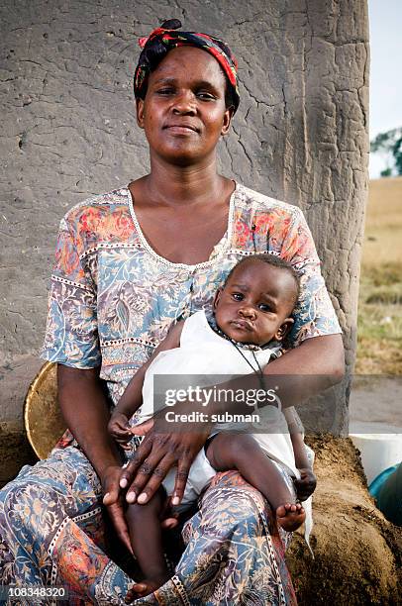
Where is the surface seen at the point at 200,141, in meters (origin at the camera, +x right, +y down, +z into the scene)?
(0.00, -0.46, 2.30)

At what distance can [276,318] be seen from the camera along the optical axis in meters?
2.14

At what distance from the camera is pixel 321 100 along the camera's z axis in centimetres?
339

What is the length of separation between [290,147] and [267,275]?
4.79 ft

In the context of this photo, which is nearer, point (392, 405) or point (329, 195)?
point (329, 195)

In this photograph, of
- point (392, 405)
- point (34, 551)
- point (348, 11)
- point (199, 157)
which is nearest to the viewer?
point (34, 551)

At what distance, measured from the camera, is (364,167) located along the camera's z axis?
3.43m

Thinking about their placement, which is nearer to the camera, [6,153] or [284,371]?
[284,371]

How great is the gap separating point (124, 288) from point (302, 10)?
5.42ft

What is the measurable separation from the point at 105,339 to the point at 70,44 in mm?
1568

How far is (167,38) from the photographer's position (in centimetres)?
231

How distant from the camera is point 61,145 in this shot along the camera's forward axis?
3424mm

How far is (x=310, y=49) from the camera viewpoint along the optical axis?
3.36 metres

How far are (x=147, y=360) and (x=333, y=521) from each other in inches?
41.6

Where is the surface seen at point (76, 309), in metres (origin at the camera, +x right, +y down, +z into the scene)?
(-0.37, 0.02, 2.38)

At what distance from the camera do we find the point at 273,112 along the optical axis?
11.2 feet

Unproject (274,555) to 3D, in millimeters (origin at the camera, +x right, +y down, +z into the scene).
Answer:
(168, 576, 1851)

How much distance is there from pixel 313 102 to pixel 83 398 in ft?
5.69

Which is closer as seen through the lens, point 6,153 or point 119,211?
point 119,211

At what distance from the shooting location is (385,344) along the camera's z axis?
7492 millimetres

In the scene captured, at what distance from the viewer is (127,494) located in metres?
1.99

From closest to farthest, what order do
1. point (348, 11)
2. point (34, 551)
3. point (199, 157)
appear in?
point (34, 551)
point (199, 157)
point (348, 11)

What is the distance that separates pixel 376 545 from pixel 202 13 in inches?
86.0
